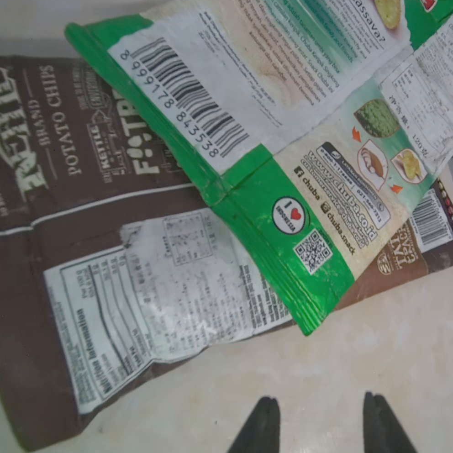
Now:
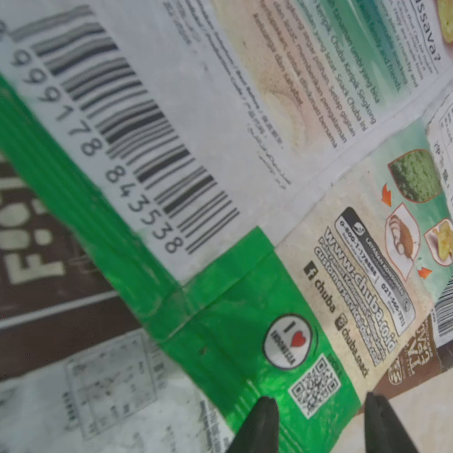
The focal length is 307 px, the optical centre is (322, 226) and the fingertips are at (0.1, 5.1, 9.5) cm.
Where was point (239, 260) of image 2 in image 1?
[250, 161]
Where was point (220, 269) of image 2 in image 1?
[240, 166]
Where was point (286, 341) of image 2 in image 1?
[287, 214]
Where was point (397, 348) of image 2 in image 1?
[378, 239]
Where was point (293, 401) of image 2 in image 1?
[298, 257]
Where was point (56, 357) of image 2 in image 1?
[158, 215]
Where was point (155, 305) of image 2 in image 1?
[206, 184]
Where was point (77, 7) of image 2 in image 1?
[158, 39]
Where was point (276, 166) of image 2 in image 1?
[272, 115]
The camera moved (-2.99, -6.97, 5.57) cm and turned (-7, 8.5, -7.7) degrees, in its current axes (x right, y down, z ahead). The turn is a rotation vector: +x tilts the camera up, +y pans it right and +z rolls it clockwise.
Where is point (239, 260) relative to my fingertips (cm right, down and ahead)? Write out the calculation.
In image 1: (250, 161)
Lens distortion: small
With the camera's turn undone = (250, 161) rotated by (7, -8.5, 7.7) degrees = (209, 103)
Shift in y = 103 - 260 = -157 px
Pixels from centre = 103 - 226 = -123 px
Depth = (focal length · move down - pixels from centre · move ahead) / shift = (307 · (-6.97) - (-123) · 5.57) / (-157) = (-2139.79 - (-685.11)) / (-157) = -1454.68 / (-157) = 9.3 cm
Right of the camera = (x - centre x) · depth / focal length = (239 - 322) · 9.3 / 307 = -2.5 cm
Down from the camera = (y - centre y) · depth / focal length = (260 - 226) · 9.3 / 307 = 1.0 cm
Offset = (right, down, depth) - fingertips = (-2.5, 1.0, 9.3) - (0.1, 5.1, 9.5) = (-2.6, -4.1, -0.2) cm
If I closed now, would that point be between the fingertips? no
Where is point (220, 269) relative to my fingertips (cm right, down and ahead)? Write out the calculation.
In image 1: (240, 166)
Lens distortion: small
With the camera's turn undone = (240, 166) rotated by (7, -8.5, 7.7) degrees = (197, 107)
Shift in y = 107 - 269 = -162 px
Pixels from centre = 107 - 226 = -119 px
Depth = (focal length · move down - pixels from centre · move ahead) / shift = (307 · (-6.97) - (-119) · 5.57) / (-162) = (-2139.79 - (-662.83)) / (-162) = -1476.96 / (-162) = 9.1 cm
Right of the camera = (x - centre x) · depth / focal length = (220 - 322) · 9.1 / 307 = -3.0 cm
Down from the camera = (y - centre y) · depth / focal length = (269 - 226) · 9.1 / 307 = 1.3 cm
Offset = (right, down, depth) - fingertips = (-3.0, 1.3, 9.1) - (0.1, 5.1, 9.5) = (-3.1, -3.8, -0.4) cm
If I closed now, would that point be between the fingertips? no
